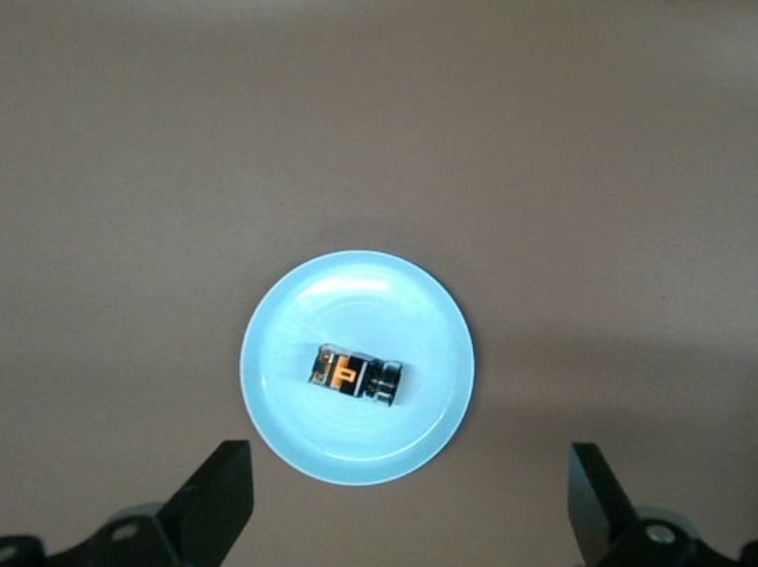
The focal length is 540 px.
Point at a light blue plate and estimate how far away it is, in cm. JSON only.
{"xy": [370, 303], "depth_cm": 44.2}
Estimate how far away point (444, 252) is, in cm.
45.2
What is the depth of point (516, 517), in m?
0.440
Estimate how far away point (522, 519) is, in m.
0.440
